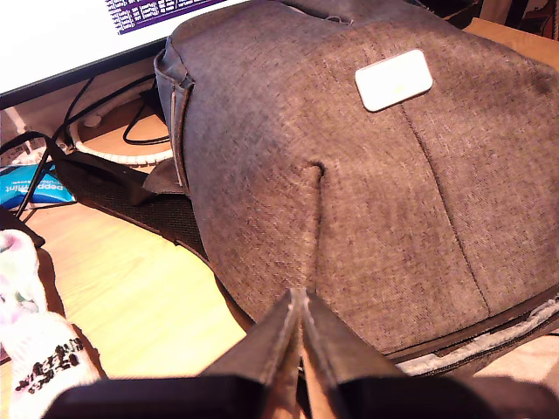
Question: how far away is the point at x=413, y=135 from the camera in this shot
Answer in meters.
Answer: About 0.24 meters

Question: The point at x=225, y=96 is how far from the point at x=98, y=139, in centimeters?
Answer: About 38 centimeters

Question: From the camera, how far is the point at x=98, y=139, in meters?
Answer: About 0.59 meters

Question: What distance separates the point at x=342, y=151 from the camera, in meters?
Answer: About 0.23 meters

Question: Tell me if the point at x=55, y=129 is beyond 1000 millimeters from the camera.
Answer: No

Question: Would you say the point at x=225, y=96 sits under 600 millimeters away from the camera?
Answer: Yes

